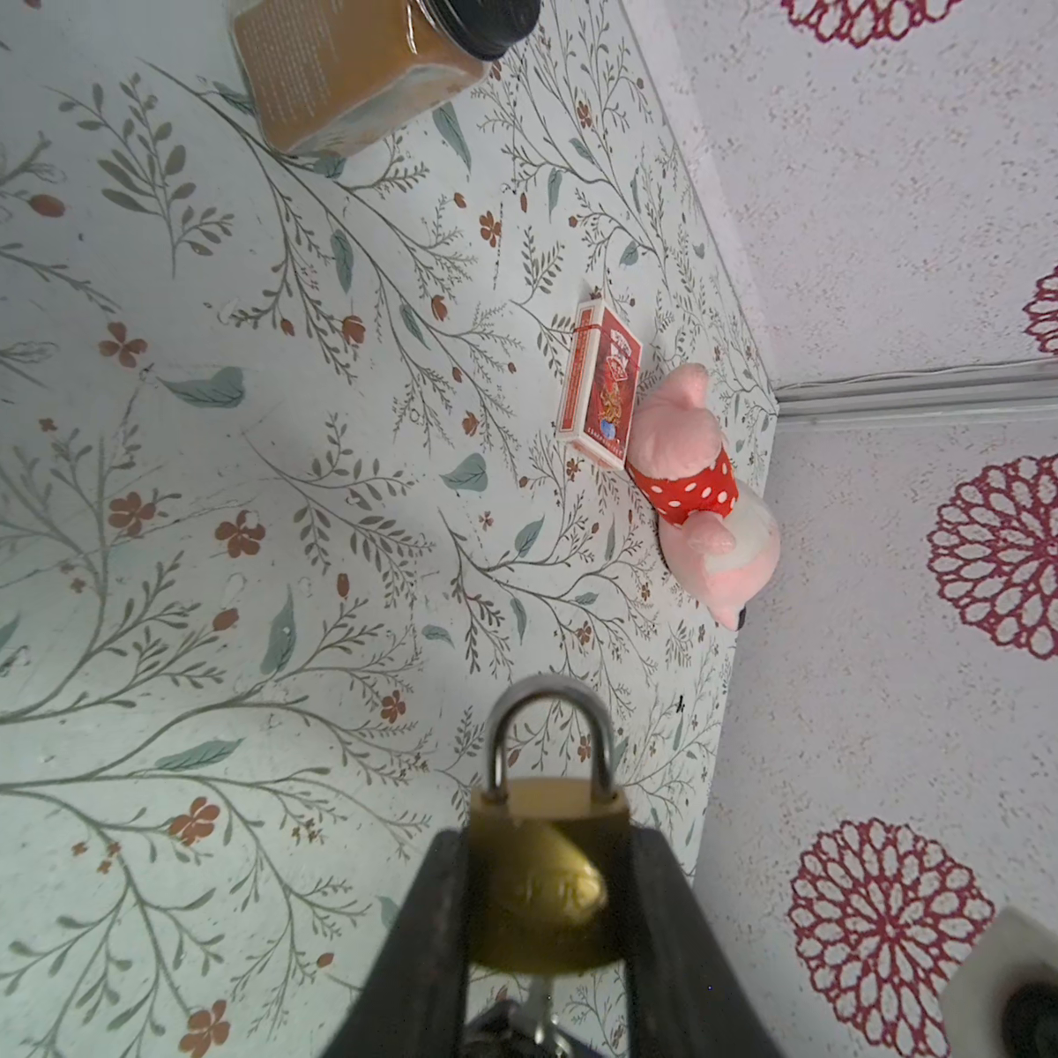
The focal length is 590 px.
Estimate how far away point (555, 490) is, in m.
0.375
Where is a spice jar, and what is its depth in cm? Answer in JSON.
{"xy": [347, 63], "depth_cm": 18.7}
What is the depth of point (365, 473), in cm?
26.2
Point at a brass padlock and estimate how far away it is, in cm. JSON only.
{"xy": [547, 828], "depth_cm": 8.3}
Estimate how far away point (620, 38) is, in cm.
42.3
